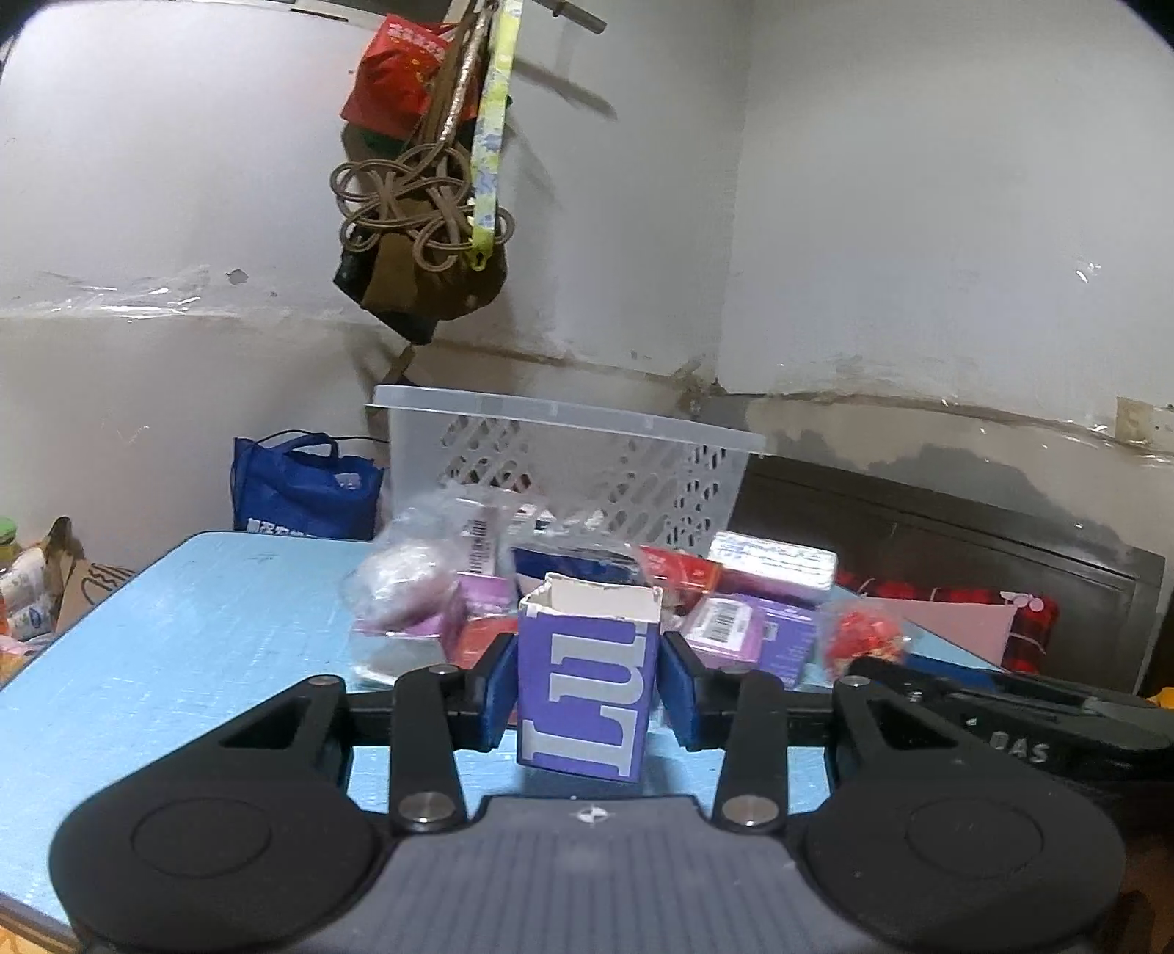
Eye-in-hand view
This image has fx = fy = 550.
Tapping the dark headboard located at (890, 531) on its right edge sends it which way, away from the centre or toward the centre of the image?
toward the centre

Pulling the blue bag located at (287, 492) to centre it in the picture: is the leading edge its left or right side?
right

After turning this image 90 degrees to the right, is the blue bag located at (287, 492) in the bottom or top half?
top

